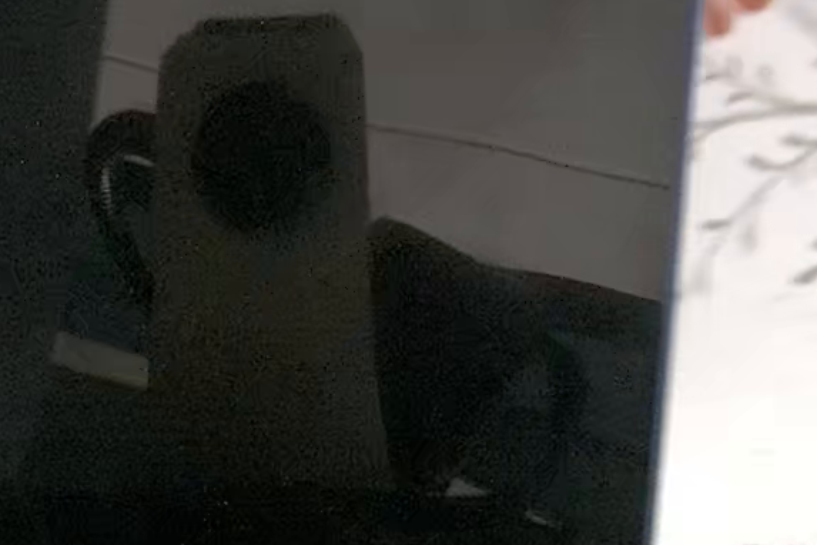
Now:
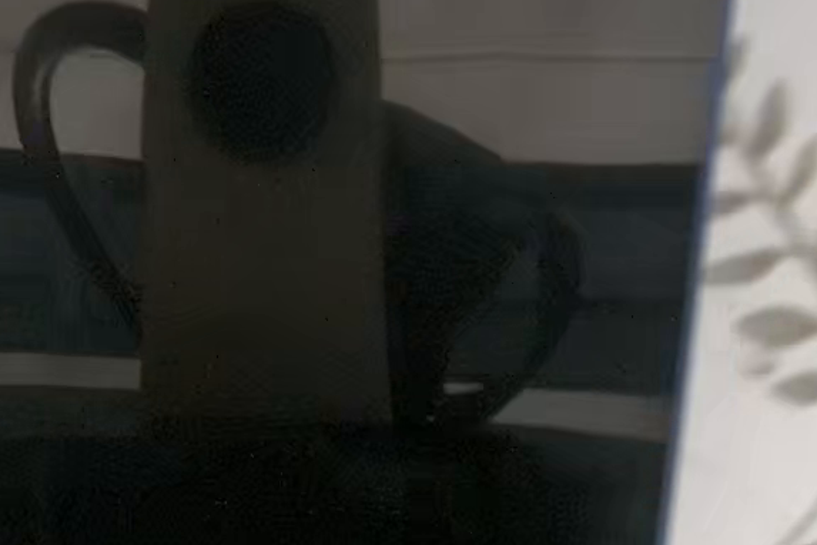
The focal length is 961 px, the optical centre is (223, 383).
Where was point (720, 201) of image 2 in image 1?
out of view
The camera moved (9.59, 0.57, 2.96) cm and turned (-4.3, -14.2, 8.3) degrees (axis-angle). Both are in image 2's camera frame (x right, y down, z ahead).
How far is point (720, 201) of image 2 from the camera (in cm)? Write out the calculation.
Match in image 1: out of view, so can't triangulate
Estimated depth ≈ 8.5 cm
